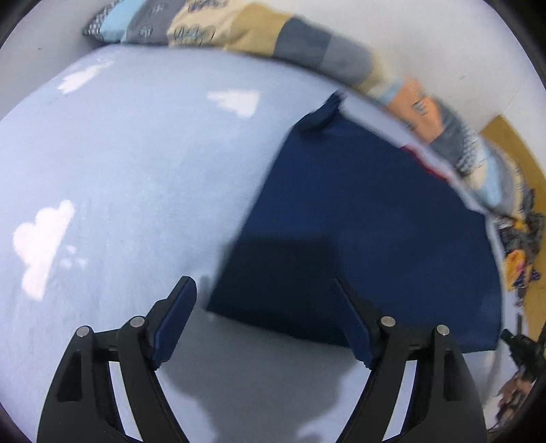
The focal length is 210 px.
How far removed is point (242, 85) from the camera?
292mm

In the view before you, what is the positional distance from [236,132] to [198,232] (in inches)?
5.23

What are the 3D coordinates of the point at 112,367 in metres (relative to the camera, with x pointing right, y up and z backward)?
(-0.106, -0.102, -0.093)

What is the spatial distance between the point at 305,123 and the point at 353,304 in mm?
212

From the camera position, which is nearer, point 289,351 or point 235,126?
point 289,351

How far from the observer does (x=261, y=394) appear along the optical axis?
111mm

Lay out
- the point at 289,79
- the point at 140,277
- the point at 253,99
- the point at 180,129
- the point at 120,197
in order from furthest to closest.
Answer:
the point at 289,79, the point at 253,99, the point at 180,129, the point at 120,197, the point at 140,277

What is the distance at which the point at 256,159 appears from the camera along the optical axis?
212mm

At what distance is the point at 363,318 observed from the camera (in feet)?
0.237

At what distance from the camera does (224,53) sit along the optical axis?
364mm

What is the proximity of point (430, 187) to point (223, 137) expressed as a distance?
331 mm

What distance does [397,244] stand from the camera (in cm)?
18.2

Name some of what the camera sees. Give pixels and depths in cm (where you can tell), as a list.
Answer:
- dark navy garment (369, 239): 17.4 cm
- patchwork quilt (307, 44)
- light blue bed sheet (137, 170): 16.7 cm

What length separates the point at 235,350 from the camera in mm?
124

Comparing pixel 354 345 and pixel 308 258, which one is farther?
pixel 308 258

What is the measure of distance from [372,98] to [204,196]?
1.657ft

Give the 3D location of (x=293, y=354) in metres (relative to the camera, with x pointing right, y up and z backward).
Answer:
(0.022, -0.095, -0.131)

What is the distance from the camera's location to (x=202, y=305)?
0.133m
